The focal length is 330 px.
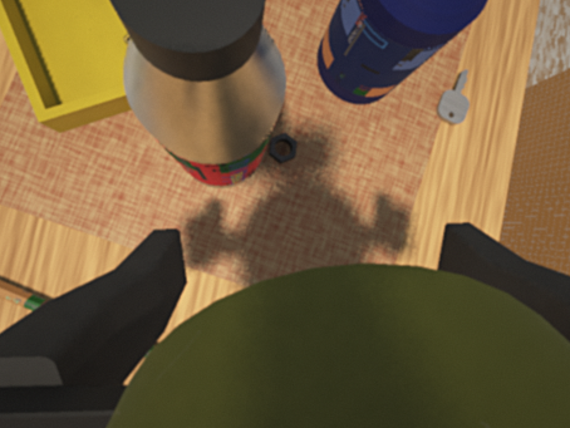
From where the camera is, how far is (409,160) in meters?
0.224

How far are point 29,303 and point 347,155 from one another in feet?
0.668

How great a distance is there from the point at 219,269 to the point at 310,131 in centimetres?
10.5

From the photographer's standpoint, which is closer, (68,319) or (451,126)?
(68,319)

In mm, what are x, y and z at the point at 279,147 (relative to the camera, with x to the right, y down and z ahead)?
(-3, -43, 211)

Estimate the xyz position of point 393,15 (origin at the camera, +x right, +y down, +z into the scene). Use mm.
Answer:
(45, -81, 134)

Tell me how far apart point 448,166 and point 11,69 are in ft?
0.918

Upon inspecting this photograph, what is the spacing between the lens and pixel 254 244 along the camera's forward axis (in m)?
0.207

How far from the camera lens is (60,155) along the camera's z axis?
0.631ft

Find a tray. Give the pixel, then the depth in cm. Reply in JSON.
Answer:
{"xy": [62, 42], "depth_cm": 19.1}

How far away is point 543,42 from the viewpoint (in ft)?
4.162

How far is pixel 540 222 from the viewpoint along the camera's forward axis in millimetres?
467

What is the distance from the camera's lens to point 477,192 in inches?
9.18

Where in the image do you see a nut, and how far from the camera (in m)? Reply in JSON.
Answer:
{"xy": [289, 142], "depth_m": 0.206}

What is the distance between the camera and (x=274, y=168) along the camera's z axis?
21.0cm

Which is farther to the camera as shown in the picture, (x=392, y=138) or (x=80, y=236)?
(x=392, y=138)

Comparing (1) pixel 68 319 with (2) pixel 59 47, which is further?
(2) pixel 59 47

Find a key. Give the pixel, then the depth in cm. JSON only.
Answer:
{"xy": [453, 102], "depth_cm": 22.6}

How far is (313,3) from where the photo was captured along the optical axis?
0.217 meters

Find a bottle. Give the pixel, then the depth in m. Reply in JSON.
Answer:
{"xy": [201, 45], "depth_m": 0.061}

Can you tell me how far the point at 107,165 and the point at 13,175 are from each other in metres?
0.050
